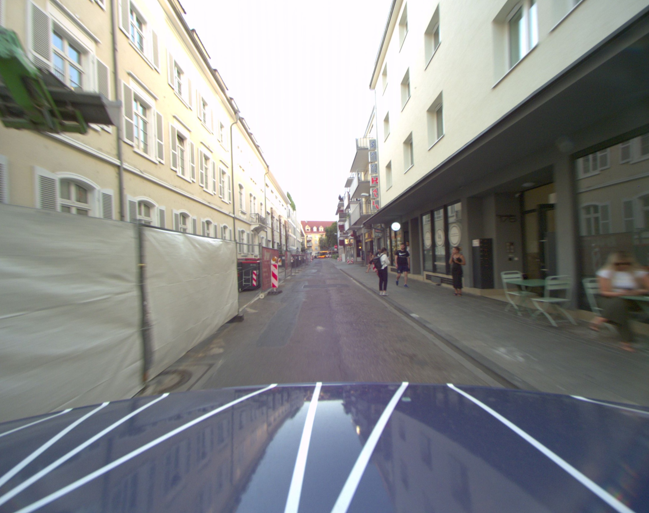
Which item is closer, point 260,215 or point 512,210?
point 512,210

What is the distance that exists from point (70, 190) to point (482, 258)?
1224 cm

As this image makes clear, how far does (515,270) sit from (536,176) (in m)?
3.21

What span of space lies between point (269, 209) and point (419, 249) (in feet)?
87.1

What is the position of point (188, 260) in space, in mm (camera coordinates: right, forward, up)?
(-2048, 3760, -64)

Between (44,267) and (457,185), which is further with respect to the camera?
(457,185)

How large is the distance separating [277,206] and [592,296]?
42299mm

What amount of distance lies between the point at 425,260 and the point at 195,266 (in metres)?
10.5

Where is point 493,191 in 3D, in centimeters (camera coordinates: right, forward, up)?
(452, 695, 176)

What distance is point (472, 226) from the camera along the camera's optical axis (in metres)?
8.20

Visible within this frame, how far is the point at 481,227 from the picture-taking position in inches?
323

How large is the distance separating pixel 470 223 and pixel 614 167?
137 inches

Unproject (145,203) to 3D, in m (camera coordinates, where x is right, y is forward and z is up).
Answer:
(-7.11, 9.89, 2.10)

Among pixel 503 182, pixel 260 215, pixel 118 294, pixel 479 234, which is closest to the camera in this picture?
pixel 118 294

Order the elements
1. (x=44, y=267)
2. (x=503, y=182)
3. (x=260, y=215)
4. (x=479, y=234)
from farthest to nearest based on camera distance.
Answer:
(x=260, y=215) > (x=479, y=234) > (x=503, y=182) > (x=44, y=267)

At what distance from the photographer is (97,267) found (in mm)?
2223

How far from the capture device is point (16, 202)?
221 inches

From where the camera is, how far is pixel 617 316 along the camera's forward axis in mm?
3513

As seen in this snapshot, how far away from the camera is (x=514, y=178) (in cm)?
617

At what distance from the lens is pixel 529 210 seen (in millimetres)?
7712

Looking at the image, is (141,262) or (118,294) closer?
(118,294)

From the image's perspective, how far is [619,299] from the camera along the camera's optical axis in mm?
3736

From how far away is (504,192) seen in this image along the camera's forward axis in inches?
277
